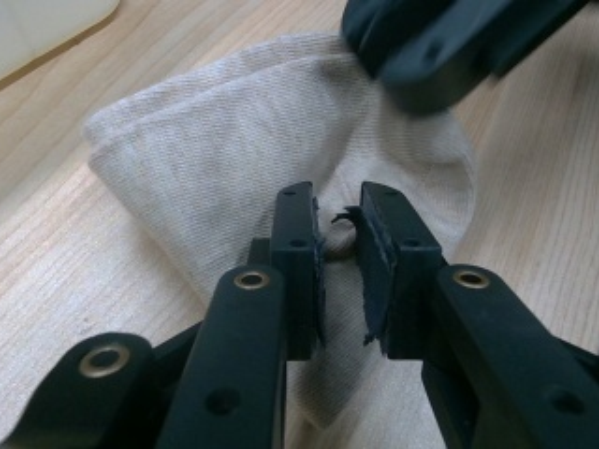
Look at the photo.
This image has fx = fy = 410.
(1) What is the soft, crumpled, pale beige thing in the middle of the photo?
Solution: a folded piece of fabric
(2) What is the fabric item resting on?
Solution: a light wooden surface
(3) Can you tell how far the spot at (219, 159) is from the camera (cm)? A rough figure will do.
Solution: 9 centimetres
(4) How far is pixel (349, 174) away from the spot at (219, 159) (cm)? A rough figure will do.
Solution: 4 centimetres
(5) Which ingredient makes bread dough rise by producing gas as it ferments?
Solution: yeast
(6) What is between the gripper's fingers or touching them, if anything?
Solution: The gripper's fingers are at a folded piece of beige cloth, but it isn't clear whether they are gripping it.
